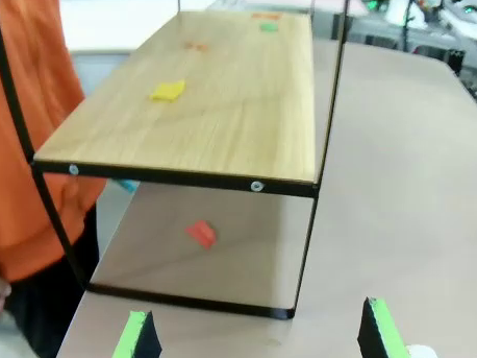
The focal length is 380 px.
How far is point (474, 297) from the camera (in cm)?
34.2
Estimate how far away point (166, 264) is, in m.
0.385
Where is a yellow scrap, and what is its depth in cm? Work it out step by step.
Position in the image: (168, 91)
Opposite edges: (152, 94), (184, 90)
Apparent size = √((184 − 152)² + (94 − 90)²) = 32 px
Physical size ≈ 2.8 cm
Depth = focal length × physical size ÷ apparent size = 380 × 2.8 ÷ 32 = 33.2 cm
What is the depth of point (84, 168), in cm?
24.4
